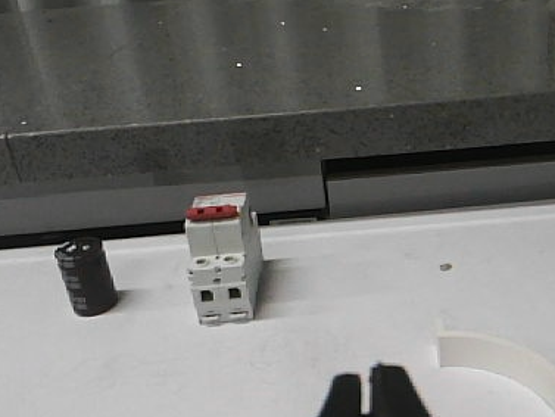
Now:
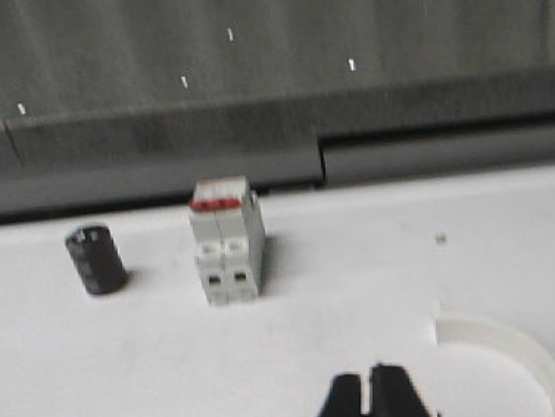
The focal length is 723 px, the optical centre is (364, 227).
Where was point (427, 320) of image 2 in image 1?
[430, 343]
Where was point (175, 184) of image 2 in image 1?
[175, 212]
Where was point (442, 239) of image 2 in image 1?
[447, 267]
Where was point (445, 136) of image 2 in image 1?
[451, 165]
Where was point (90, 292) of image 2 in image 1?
[77, 311]
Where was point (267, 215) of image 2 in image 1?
[266, 241]
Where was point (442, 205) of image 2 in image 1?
[447, 233]
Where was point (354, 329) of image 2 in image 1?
[352, 349]
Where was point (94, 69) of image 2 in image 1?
[100, 93]
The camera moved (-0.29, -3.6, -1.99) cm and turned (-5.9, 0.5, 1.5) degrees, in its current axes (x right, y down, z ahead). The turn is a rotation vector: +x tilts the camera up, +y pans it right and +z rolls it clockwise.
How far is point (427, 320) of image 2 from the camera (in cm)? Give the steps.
Same point in image 1: (430, 343)
Lens distortion: small
Corrected for the turn = (430, 343) rotated by (5.9, -0.5, -1.5) degrees = (425, 266)
Disparity in y = 266 − 320 = -54 px
Pixels from centre = 266 − 227 = 39 px
Depth = (focal length × move down − pixels from centre × move ahead) ÷ disparity = (723 × (-3.6) − 39 × (-1.99)) ÷ (-54) = (-2602.8 − (-77.61)) ÷ (-54) = -2525.19 ÷ (-54) = 46.8 cm
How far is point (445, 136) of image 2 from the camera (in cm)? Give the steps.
Same point in image 1: (451, 165)
Lens distortion: small
Corrected for the turn = (451, 165) rotated by (5.9, -0.5, -1.5) degrees = (443, 87)
Disparity in y = 87 − 136 = -49 px
Pixels from centre = 87 − 227 = -140 px
Depth = (focal length × move down − pixels from centre × move ahead) ÷ disparity = (723 × (-3.6) − (-140) × (-1.99)) ÷ (-49) = (-2602.8 − 278.6) ÷ (-49) = -2881.4 ÷ (-49) = 58.8 cm
